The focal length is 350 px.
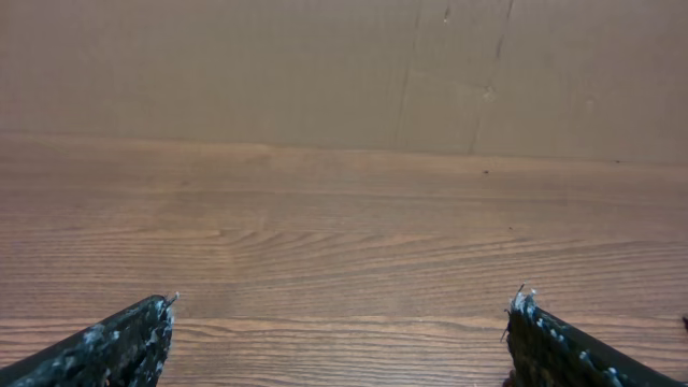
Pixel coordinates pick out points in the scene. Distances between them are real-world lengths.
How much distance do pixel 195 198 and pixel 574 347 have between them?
0.447m

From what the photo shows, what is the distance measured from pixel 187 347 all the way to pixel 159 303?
0.213 m

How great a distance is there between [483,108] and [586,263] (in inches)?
12.63

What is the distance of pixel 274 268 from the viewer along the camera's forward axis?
13.77 inches

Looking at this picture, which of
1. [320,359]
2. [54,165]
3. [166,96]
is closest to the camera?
[320,359]

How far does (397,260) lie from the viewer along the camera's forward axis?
1.227ft

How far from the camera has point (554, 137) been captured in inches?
25.68

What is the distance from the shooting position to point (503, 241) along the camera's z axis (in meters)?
0.421

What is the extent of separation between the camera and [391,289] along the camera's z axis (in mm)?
338

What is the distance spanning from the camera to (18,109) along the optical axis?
554 millimetres

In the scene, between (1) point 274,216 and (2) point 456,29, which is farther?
(2) point 456,29

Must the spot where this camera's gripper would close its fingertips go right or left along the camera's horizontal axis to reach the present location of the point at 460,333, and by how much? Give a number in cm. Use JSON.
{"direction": "right", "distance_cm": 10.0}

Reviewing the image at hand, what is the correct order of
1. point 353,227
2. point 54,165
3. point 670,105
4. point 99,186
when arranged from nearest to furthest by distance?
1. point 353,227
2. point 99,186
3. point 54,165
4. point 670,105

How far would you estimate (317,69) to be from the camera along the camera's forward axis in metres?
0.560

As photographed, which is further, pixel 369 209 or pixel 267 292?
pixel 369 209

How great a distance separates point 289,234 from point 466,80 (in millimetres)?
406

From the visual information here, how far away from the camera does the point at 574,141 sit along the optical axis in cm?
66.1

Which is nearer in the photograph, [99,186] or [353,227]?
[353,227]

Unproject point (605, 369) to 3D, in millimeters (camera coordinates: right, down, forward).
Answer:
(47, 31, 62)

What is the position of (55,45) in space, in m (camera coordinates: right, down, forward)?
(-0.432, -0.221, 0.515)

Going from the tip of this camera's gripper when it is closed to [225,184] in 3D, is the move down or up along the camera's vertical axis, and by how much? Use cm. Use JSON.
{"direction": "up", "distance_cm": 4.8}

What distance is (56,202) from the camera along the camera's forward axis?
41.6 centimetres

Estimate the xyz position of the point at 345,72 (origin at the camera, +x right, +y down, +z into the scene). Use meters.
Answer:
(0.000, -0.198, 0.567)

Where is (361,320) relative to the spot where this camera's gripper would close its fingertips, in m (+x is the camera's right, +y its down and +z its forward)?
(0.015, 0.076, 0.208)

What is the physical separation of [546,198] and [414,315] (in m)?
0.336

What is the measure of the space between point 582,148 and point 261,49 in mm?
617

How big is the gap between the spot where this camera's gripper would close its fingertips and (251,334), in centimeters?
21.7
